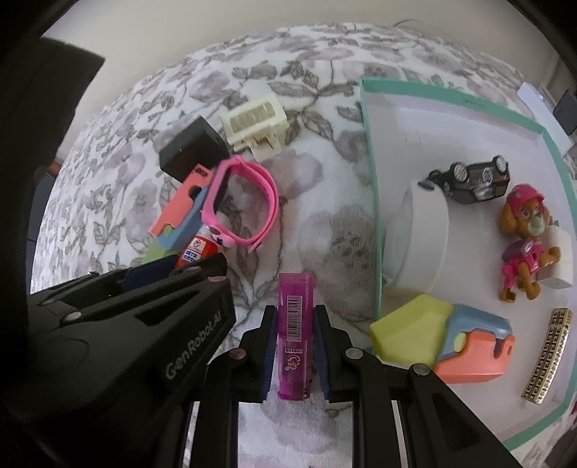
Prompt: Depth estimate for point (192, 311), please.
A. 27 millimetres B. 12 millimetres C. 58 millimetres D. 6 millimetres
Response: C

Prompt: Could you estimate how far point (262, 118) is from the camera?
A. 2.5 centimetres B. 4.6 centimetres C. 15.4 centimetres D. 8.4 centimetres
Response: C

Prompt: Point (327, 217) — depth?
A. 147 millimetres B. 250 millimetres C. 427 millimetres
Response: A

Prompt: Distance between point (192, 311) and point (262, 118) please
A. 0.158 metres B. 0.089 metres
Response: A

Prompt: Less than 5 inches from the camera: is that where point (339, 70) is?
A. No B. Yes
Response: A

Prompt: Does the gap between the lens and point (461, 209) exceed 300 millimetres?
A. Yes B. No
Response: B

